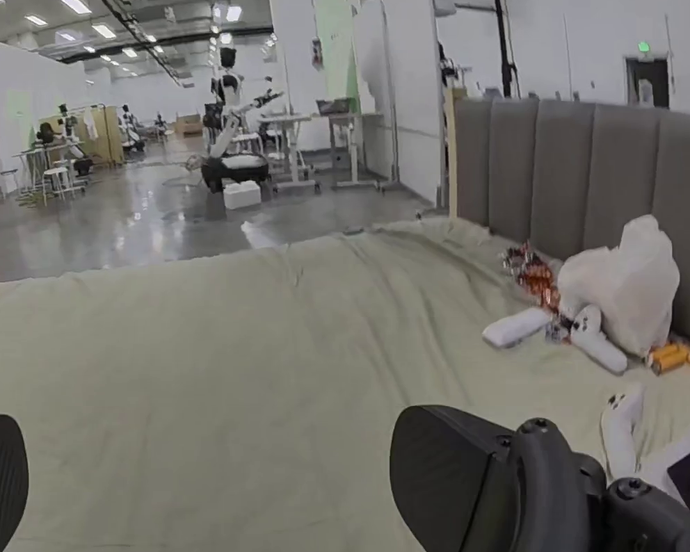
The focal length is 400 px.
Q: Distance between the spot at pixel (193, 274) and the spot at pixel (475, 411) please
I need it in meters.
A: 0.686 m.
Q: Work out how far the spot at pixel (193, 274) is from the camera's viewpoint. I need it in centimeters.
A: 88.7 cm.
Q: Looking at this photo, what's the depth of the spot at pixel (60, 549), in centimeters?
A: 25.8 cm.
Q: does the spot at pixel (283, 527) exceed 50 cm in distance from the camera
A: No.
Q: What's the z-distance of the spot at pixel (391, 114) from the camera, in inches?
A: 136.3 in.
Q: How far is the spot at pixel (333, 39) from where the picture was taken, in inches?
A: 148.4 in.
